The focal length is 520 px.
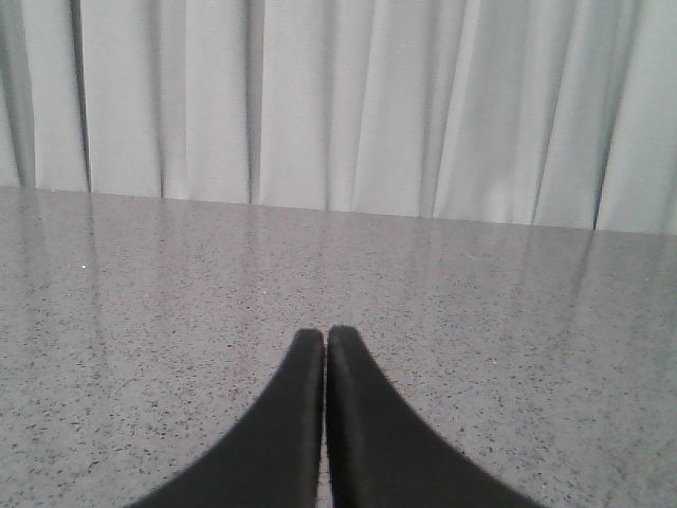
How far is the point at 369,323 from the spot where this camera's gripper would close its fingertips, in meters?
0.326

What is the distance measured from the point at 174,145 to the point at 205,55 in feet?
0.454

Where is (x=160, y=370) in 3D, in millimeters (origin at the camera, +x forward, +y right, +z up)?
(356, -111, -95)

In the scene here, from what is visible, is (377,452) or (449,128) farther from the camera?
(449,128)

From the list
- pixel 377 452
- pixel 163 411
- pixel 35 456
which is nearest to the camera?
pixel 377 452

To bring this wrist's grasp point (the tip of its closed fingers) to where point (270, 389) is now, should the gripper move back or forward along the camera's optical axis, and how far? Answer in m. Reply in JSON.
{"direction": "back", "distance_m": 0.032}

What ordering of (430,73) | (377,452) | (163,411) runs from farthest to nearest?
(430,73) > (163,411) > (377,452)

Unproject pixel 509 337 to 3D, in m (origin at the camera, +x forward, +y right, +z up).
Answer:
(0.433, 0.152, -0.088)

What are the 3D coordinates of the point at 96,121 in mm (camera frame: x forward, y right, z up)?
(745, -321, 153)

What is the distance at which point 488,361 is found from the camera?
1.288ft

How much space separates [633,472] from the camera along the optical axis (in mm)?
288

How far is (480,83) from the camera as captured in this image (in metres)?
0.720

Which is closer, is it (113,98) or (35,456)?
(35,456)

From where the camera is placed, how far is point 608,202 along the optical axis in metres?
0.765

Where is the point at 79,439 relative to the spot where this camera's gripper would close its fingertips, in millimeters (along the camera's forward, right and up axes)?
(169, -134, -85)

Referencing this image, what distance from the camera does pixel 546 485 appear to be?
0.277 metres

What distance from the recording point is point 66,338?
0.389 m

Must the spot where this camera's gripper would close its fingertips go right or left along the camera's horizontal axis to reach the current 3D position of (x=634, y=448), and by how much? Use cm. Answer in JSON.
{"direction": "right", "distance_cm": 18.1}

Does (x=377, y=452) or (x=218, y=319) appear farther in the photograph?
(x=218, y=319)

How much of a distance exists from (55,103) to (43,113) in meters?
0.024

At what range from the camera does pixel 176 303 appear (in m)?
0.455

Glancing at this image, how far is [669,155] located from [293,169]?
0.528 metres

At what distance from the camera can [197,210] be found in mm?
734

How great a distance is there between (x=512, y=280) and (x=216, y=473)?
1.759ft

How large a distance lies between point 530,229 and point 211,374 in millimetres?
552

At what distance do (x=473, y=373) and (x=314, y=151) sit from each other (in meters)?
0.457

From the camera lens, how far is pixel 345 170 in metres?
0.774
